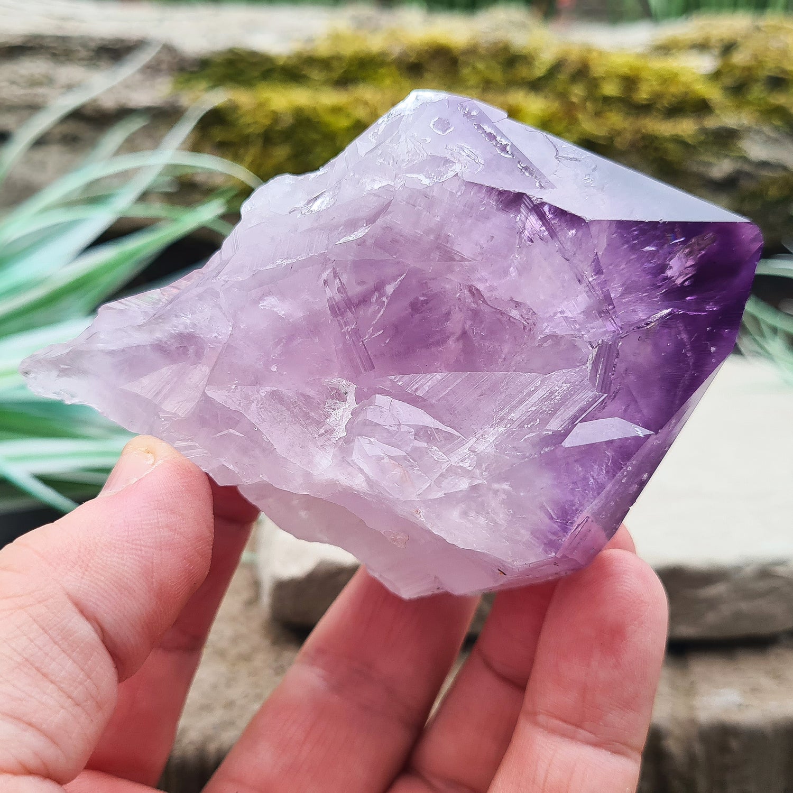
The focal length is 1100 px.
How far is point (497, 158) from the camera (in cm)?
15.0
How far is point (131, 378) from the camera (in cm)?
15.6
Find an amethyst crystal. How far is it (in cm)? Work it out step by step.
Location: (434, 347)
Edges: (39, 391), (745, 296)
Size in the image = √((745 - 39)² + (391 - 296)²) = 712 px
Real size ≈ 9.7 cm
Depth = focal length × real size / size in the image = 1100 × 9.7 / 712 = 15.0 cm
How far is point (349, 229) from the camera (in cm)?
15.1
